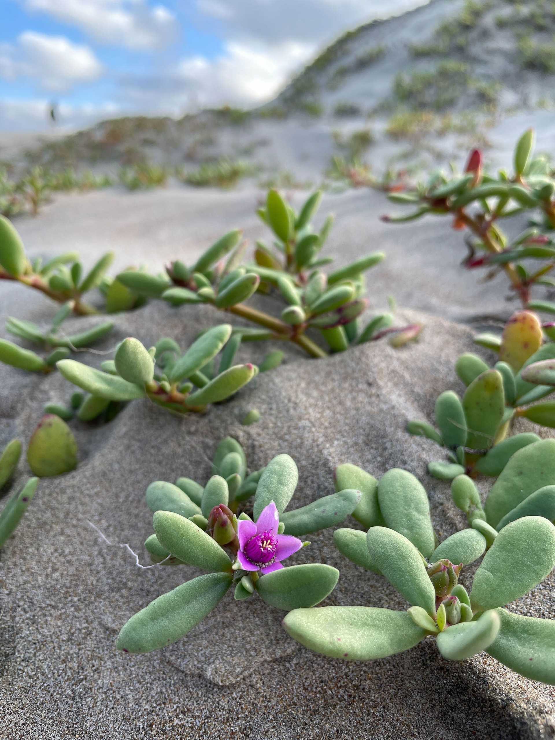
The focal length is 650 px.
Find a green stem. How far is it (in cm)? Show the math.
Position in the image: (277, 328)
Edges: (231, 305), (327, 355)
Apparent size = sqrt((327 - 231)^2 + (355 - 305)^2) = 108 px
Actual size ≈ 4.0 cm
Depth = focal length * actual size / apparent size = 650 * 4.0 / 108 = 24.1 cm
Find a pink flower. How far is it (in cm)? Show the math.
Position in the image: (264, 542)
Edges: (260, 572), (270, 501)
Apparent size = sqrt((270 - 260)^2 + (572 - 501)^2) = 72 px
Actual size ≈ 1.7 cm
Depth = focal length * actual size / apparent size = 650 * 1.7 / 72 = 15.3 cm
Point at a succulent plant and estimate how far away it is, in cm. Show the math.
Position in the image: (284, 277)
Edges: (120, 275), (419, 325)
Apparent size = sqrt((419 - 120)^2 + (325 - 275)^2) = 303 px
Actual size ≈ 11.3 cm
Depth = focal length * actual size / apparent size = 650 * 11.3 / 303 = 24.2 cm
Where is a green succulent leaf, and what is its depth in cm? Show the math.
Position in the image: (353, 631)
Edges: (283, 625), (425, 634)
Apparent size = sqrt((425 - 283)^2 + (634 - 625)^2) = 142 px
Actual size ≈ 3.0 cm
Depth = focal length * actual size / apparent size = 650 * 3.0 / 142 = 13.7 cm
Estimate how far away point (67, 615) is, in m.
0.171
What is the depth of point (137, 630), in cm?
14.0
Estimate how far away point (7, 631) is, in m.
0.169
